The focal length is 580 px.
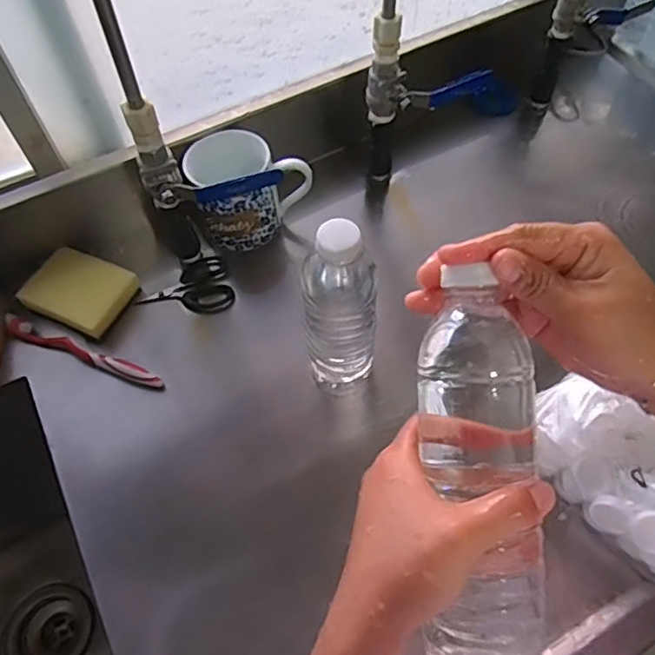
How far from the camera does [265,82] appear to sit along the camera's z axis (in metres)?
0.73

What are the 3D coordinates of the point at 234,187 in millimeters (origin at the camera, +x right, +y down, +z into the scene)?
(-85, -128, 534)

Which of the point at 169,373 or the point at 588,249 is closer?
the point at 588,249

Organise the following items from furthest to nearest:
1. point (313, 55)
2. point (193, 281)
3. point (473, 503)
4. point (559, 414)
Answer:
point (313, 55) → point (193, 281) → point (559, 414) → point (473, 503)

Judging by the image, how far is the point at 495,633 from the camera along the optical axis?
302mm

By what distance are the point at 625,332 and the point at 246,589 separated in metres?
0.38

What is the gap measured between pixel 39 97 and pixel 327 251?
1.407 feet

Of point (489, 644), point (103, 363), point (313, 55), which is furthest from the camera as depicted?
point (313, 55)

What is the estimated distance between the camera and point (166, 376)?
595mm

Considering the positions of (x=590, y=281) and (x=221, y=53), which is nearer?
(x=590, y=281)

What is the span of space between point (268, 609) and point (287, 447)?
14.0 cm

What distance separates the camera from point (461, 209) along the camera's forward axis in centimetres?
87.9

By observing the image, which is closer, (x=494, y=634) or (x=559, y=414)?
(x=494, y=634)

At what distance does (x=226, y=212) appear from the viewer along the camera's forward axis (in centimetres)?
61.2

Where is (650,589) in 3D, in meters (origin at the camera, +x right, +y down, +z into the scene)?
(0.266, 0.216, 0.482)

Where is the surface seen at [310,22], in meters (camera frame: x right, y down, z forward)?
(-0.020, -0.365, 0.699)

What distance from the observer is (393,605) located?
265 millimetres

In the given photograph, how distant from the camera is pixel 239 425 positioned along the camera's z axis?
567mm

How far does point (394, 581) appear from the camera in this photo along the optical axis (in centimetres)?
26.5

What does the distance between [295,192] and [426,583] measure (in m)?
0.47

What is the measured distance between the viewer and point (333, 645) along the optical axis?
272 millimetres

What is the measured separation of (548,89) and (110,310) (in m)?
0.60

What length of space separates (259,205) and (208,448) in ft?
0.84
